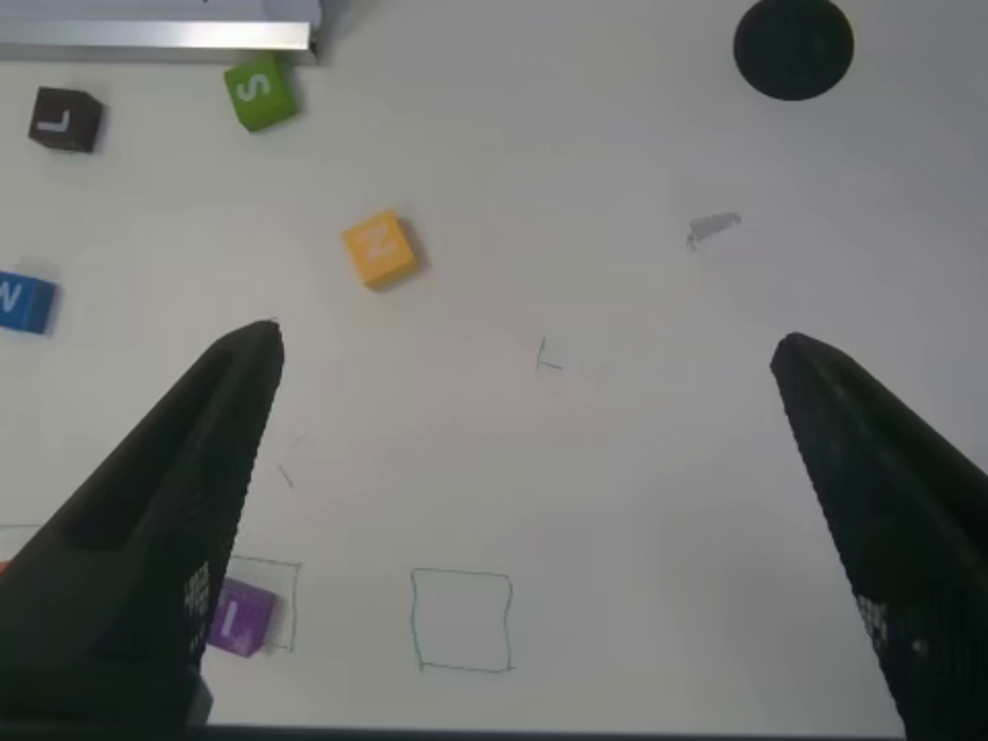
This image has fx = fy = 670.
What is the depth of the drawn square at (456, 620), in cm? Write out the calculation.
Actual size ≈ 4.7 cm
Edges: (412, 620), (507, 620)
Size in the image = 507 - 412 = 95 px
Distance from the camera = focal length * actual size / size in the image = 670 * 4.7 / 95 = 33.1 cm
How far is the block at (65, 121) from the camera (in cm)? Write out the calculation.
Actual size ≈ 3.1 cm
Edges: (60, 148), (72, 92)
Size in the image = sqrt((72 - 60)^2 + (148 - 92)^2) = 57 px
Distance from the camera = focal length * actual size / size in the image = 670 * 3.1 / 57 = 36.4 cm
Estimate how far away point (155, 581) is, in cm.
7.9
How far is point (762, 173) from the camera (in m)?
0.336
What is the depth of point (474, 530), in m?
0.335
